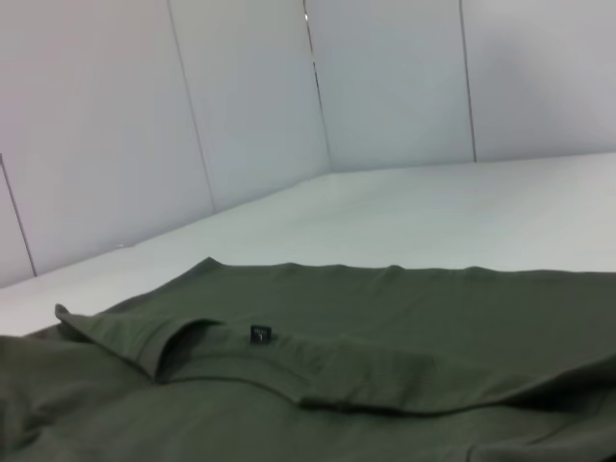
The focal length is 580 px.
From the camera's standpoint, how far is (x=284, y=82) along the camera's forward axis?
52.62 inches

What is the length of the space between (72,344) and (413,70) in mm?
940

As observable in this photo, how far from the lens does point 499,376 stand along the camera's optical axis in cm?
36.6

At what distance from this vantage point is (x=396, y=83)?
127.7 cm

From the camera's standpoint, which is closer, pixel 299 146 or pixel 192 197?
pixel 192 197

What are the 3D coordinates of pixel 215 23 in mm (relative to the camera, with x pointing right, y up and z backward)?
(-198, 422, -1182)

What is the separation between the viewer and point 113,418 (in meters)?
0.411

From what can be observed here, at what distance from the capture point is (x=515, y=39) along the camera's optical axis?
1.091 m

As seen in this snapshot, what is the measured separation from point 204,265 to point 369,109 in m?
0.729

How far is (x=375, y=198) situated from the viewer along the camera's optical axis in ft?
3.423

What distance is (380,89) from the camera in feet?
4.282

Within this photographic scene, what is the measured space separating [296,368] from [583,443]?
20.3cm

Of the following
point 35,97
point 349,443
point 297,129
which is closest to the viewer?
point 349,443

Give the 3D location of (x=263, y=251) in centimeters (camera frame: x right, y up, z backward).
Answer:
(-7.0, -2.6, -80.7)

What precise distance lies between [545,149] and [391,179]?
298 mm

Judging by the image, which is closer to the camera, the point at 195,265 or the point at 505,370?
the point at 505,370

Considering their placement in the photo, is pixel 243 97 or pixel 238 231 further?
pixel 243 97

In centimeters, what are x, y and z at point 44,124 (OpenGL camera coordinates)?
(-42.6, 17.2, -93.2)

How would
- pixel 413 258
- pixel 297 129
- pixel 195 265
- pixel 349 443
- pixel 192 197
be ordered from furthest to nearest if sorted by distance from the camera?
1. pixel 297 129
2. pixel 192 197
3. pixel 195 265
4. pixel 413 258
5. pixel 349 443

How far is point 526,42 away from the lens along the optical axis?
108.1cm

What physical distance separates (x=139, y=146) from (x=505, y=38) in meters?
0.708

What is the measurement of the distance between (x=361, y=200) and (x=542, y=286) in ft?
1.873

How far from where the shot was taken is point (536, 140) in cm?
112.3
